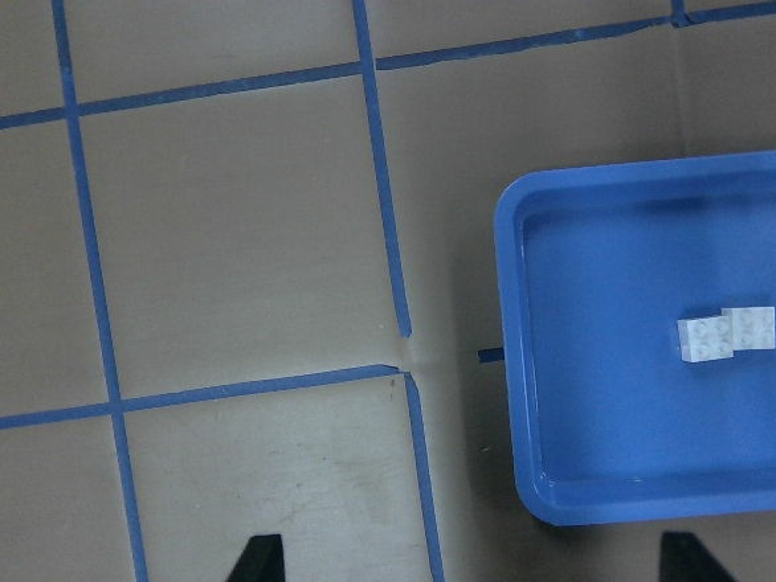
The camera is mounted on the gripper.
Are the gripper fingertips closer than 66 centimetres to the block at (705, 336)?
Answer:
Yes
